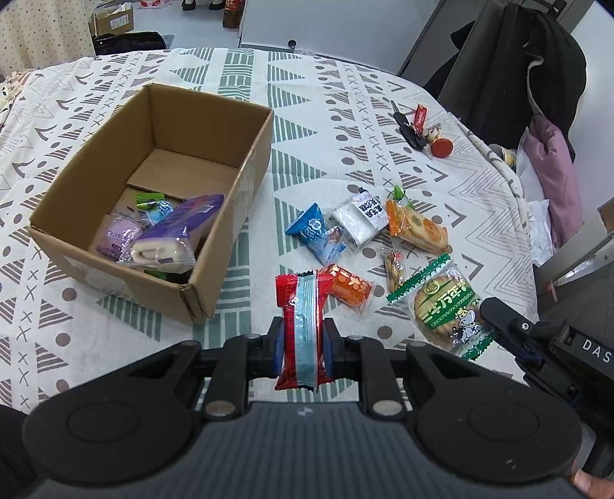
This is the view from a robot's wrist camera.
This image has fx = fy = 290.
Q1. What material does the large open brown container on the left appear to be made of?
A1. Cardboard

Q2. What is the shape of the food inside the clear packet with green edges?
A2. Round and flat

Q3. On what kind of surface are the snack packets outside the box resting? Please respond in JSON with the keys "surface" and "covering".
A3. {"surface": "table", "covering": "white cloth with a geometric pattern"}

Q4. Checking: how far is the red tag at pixel [418, 127] from my camera right now, in metres?
A4. 0.449m

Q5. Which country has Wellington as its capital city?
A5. New Zealand

Q6. i need the depth for the red snack packet at pixel [303, 326]
(in metres)
A6. 0.130m

Q7. How far off is the green-trimmed biscuit packet at pixel [445, 307] from whoever took this picture, in metres?
A7. 0.178m

